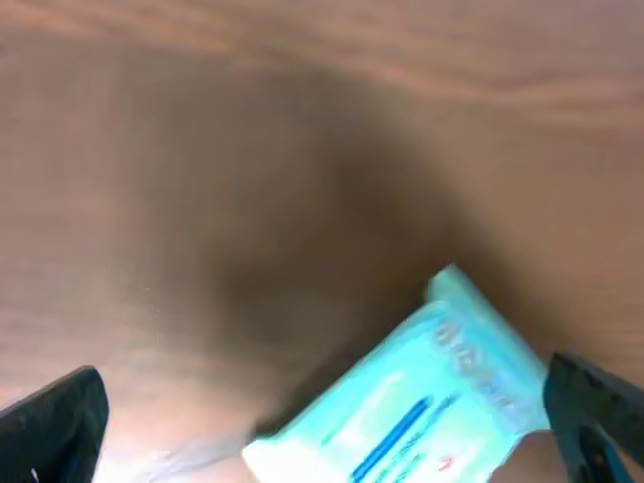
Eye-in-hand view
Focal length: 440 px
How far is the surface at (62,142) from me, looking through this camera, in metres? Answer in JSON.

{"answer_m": 0.214}

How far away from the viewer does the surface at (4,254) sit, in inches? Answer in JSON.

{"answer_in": 7.7}

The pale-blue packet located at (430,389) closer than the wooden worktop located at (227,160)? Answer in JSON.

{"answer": true}

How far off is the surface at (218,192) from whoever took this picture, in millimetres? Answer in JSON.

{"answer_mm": 224}

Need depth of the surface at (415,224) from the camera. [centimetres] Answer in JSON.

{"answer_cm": 24.4}

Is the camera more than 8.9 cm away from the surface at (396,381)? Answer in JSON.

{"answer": true}

